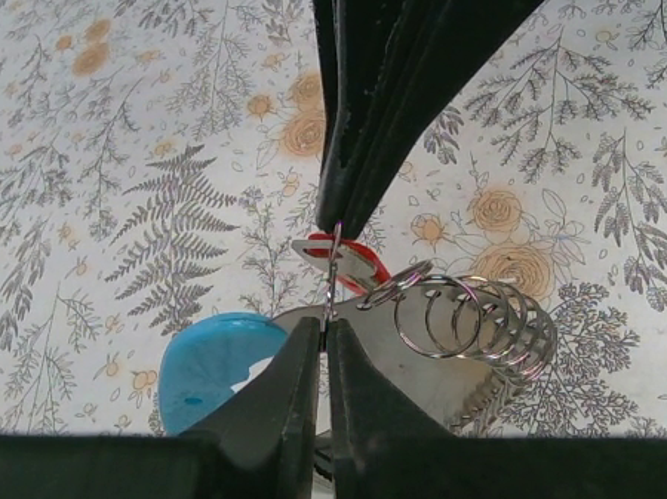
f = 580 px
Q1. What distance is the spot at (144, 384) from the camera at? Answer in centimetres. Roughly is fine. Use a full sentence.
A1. The camera sees the spot at (144, 384) at a depth of 34 cm.

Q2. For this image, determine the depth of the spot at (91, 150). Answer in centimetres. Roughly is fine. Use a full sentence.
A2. The spot at (91, 150) lies at roughly 46 cm from the camera.

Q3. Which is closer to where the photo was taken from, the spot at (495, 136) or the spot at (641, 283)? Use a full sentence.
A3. Of the spot at (495, 136) and the spot at (641, 283), the shallower in depth is the spot at (641, 283).

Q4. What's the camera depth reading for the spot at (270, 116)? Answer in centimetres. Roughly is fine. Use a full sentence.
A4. The picture puts the spot at (270, 116) at a depth of 42 cm.

